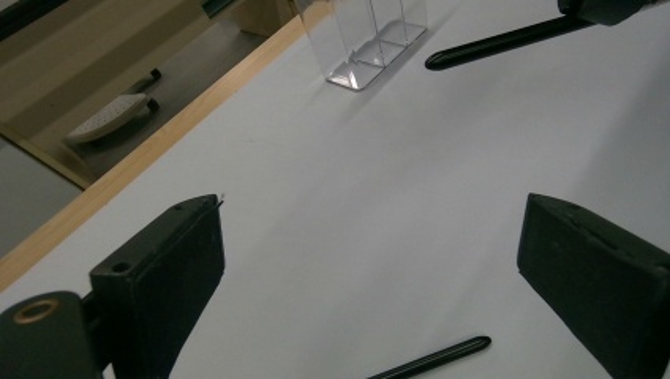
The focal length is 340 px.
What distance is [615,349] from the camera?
6.7cm

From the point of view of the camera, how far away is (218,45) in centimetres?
199.5

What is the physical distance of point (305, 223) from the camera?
0.930 ft

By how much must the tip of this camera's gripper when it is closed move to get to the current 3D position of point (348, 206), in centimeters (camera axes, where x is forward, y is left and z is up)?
(16.7, -0.1, -0.6)

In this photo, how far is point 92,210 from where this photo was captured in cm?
41.5

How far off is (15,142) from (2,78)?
0.197 meters

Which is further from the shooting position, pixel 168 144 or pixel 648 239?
pixel 168 144

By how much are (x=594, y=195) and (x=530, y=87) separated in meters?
0.118

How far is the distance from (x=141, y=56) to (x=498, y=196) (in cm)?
143.8

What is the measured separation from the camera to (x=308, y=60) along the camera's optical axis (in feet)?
1.422

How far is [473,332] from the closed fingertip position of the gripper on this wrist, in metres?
0.135

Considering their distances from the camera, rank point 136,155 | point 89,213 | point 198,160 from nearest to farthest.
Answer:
point 198,160 < point 89,213 < point 136,155

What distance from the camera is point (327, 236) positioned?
0.883ft

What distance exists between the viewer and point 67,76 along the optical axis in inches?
45.13

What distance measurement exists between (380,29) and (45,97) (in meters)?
1.279

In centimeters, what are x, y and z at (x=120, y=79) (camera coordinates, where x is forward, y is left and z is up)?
(126.8, 80.1, 40.8)

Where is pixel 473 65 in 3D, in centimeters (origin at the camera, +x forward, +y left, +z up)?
(33.7, -13.5, 12.2)

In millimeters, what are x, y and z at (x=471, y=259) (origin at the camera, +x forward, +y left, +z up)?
(224, -89, -46)

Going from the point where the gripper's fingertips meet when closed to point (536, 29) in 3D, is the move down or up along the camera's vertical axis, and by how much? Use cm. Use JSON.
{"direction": "up", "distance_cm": 7.5}

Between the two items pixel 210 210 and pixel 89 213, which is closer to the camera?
pixel 210 210

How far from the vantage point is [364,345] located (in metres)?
0.213

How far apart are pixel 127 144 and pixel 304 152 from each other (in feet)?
5.352

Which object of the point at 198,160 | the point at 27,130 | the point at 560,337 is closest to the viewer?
the point at 560,337

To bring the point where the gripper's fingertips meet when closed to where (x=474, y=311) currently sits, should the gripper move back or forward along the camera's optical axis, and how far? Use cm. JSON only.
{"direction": "forward", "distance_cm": 9.2}

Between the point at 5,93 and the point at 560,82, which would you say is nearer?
the point at 560,82

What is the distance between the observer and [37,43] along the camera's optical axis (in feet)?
3.477
